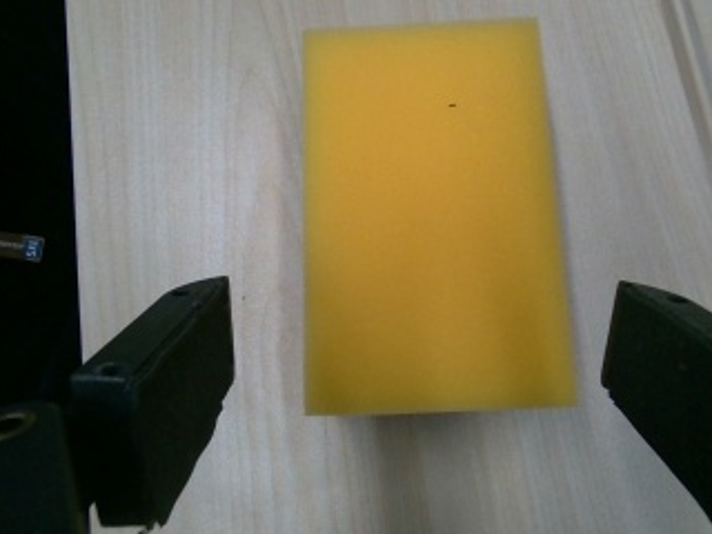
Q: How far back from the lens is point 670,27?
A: 169 mm.
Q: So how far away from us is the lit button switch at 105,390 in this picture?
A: I can't tell, because I don't see any lit button switch.
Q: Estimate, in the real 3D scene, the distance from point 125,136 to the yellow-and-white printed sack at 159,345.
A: I can't see the yellow-and-white printed sack here.
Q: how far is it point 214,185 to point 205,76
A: 43 mm.
